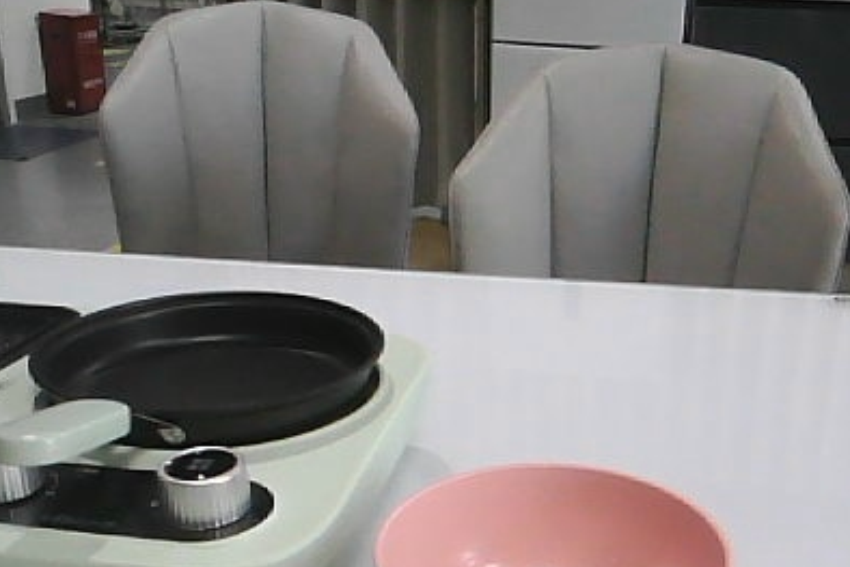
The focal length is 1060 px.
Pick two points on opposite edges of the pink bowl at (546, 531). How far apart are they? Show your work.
Real size: about 12.8 cm
Opposite edges: (378, 545), (727, 564)
Size in the image = sqrt((727 - 378)^2 + (564 - 545)^2) = 350 px
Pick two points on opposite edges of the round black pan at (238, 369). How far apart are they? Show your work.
Real size: about 15.4 cm
Opposite edges: (31, 369), (374, 369)
Size in the image = 374 - 31 = 343 px
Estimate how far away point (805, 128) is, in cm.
124.4
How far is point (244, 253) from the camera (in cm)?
180.3
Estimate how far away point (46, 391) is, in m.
0.471
